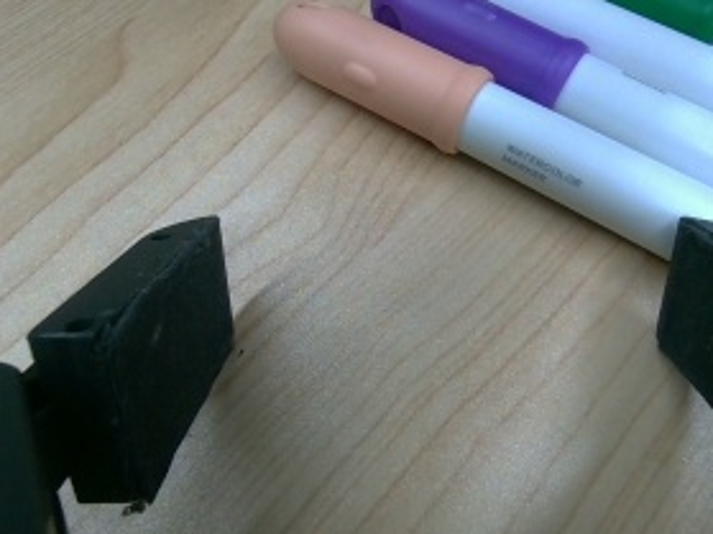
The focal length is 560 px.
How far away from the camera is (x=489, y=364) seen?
9.7 centimetres

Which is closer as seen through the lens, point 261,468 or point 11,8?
point 261,468

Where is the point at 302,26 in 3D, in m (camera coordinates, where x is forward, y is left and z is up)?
(0.115, 0.011, 0.049)

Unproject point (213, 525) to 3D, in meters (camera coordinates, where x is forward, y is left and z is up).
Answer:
(0.090, 0.023, -0.041)

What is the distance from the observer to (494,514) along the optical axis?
87mm

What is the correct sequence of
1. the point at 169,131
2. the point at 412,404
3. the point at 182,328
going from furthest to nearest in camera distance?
the point at 169,131, the point at 412,404, the point at 182,328

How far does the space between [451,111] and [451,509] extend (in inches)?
2.76

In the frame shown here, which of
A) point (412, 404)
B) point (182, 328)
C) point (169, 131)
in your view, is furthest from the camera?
point (169, 131)

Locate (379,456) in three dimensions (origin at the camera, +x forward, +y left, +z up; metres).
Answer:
(0.093, -0.004, -0.032)

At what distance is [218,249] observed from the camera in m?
0.086

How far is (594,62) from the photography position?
0.104 metres

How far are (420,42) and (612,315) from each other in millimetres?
67

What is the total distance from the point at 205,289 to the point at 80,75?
8.1cm

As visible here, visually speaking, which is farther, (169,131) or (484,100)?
(169,131)

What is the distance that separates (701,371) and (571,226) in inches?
1.56

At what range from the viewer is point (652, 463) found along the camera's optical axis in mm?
88

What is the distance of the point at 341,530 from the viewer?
0.088m

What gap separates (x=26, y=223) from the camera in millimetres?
116

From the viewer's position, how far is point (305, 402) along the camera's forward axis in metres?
0.097

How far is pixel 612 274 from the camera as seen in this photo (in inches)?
4.03

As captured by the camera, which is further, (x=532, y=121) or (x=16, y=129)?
(x=16, y=129)

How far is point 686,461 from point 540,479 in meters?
0.025

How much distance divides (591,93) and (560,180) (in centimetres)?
1.9
